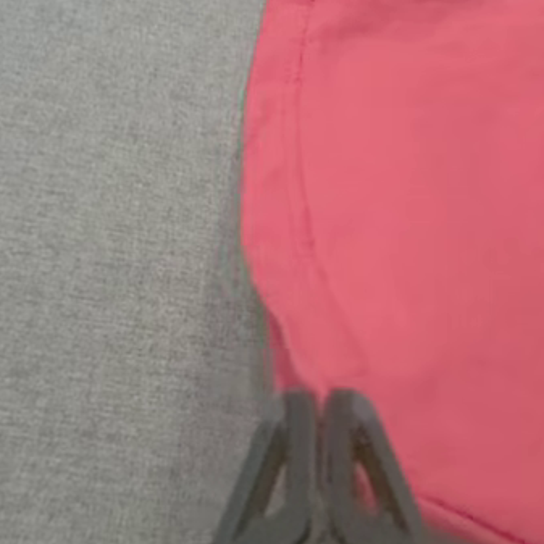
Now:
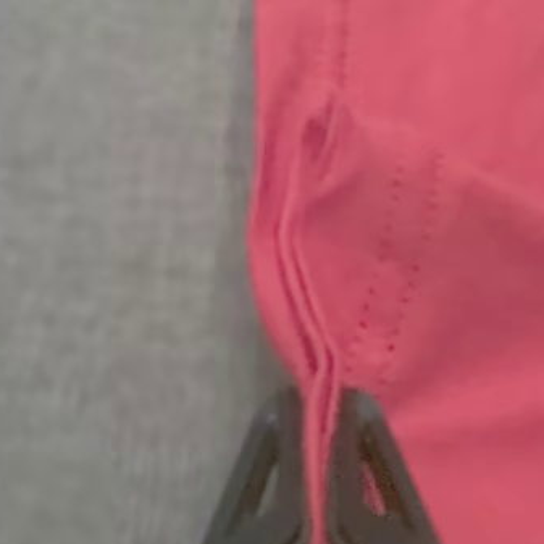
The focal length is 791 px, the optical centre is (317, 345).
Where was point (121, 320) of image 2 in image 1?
[77, 468]
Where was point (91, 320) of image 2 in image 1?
[58, 468]
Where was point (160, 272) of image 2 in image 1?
[103, 437]
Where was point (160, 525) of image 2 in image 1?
out of view
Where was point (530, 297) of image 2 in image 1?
hidden
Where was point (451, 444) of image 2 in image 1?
out of view
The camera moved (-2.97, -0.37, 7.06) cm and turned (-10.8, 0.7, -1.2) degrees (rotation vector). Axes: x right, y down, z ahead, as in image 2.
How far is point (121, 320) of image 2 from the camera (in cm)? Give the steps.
Match in image 1: (77, 468)
Lens distortion: small
Without the rotation = (77, 468) rotated by (10.8, -0.7, 1.2) degrees = (68, 313)
Disparity in x = 68 − 121 = -53 px
Pixels from centre = 68 − 317 = -249 px
Depth = (focal length × move right − pixels from centre × move ahead) ÷ disparity = (791 × (-2.97) − (-249) × 7.06) ÷ (-53) = (-2349.27 − (-1757.94)) ÷ (-53) = -591.33 ÷ (-53) = 11.2 cm
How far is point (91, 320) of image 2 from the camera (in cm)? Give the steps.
Match in image 1: (58, 468)
Lens distortion: small
Without the rotation = (58, 468) rotated by (10.8, -0.7, 1.2) degrees = (49, 313)
Disparity in x = 49 − 91 = -42 px
Pixels from centre = 49 − 317 = -268 px
Depth = (focal length × move right − pixels from centre × move ahead) ÷ disparity = (791 × (-2.97) − (-268) × 7.06) ÷ (-42) = (-2349.27 − (-1892.08)) ÷ (-42) = -457.19 ÷ (-42) = 10.9 cm
